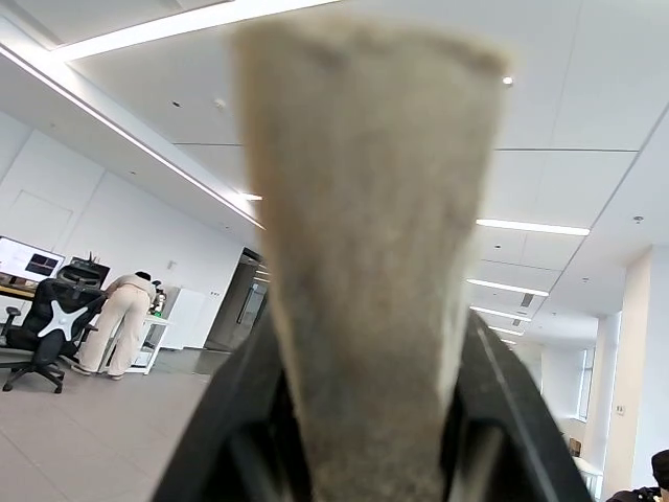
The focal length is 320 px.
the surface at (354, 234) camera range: 5.2 cm
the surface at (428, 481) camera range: 6.1 cm
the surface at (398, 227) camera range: 5.1 cm
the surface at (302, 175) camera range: 5.0 cm
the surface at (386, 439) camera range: 5.9 cm
